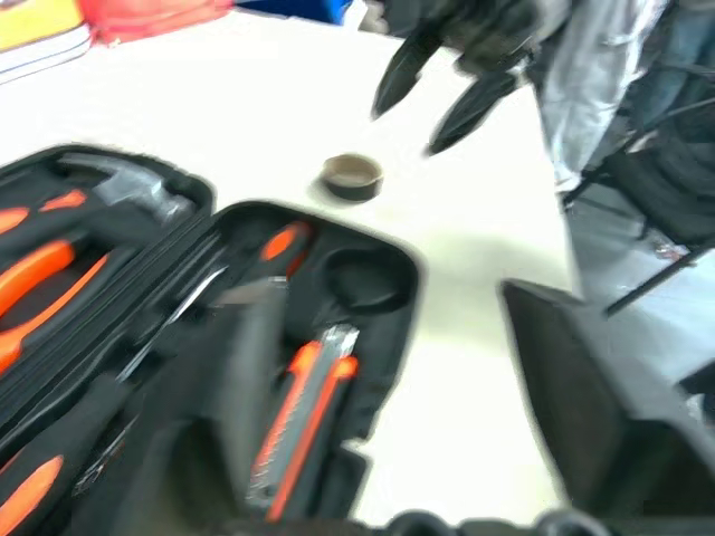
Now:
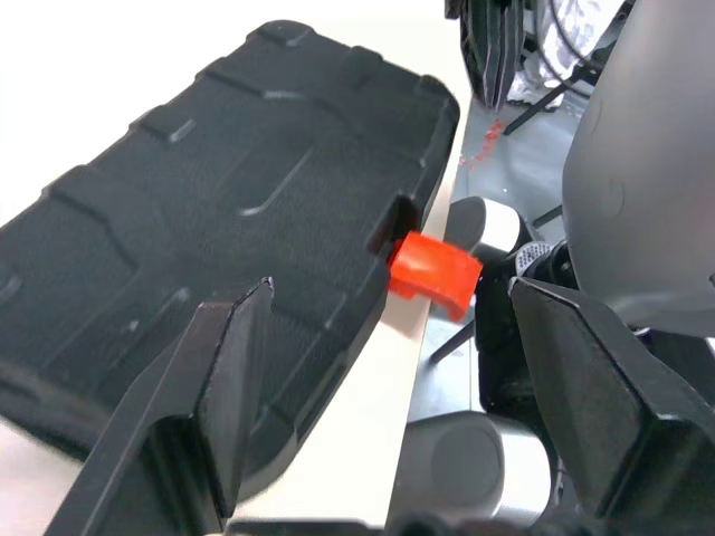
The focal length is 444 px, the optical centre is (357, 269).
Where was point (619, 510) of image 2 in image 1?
on the gripper
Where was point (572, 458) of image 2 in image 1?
on the gripper
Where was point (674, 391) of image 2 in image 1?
on the gripper
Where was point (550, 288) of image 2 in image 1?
on the gripper
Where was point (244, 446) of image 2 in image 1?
on the gripper
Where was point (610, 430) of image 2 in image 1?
on the gripper
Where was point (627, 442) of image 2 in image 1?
on the gripper
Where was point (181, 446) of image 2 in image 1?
on the gripper
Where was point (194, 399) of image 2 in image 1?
on the gripper
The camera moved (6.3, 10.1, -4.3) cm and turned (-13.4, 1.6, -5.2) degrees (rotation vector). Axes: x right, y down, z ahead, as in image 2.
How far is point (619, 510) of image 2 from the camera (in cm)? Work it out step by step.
Same point in image 1: it moves with the camera, so can't triangulate
Depth ~ 6.6 cm
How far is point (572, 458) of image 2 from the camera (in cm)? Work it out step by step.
Same point in image 1: it moves with the camera, so can't triangulate
Depth ~ 7.6 cm
